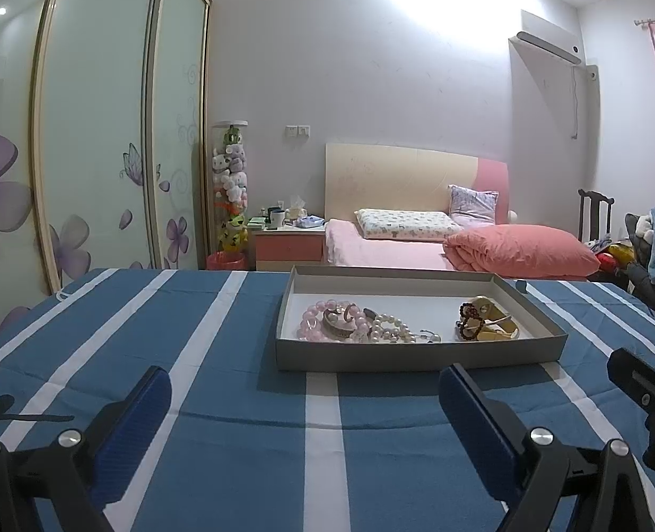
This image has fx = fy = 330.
How far off is the point at [186, 39] from whoever took this picture?
1. 3.4 metres
2. 1.5 metres
2
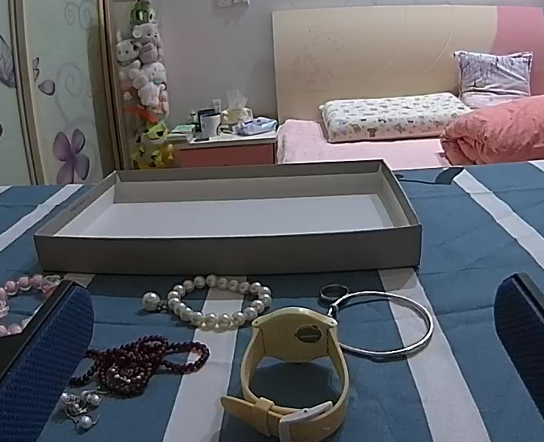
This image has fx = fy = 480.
How far off is the point at [155, 252] from whoever took this picture?
1. 0.4 metres
2. 0.2 metres
1
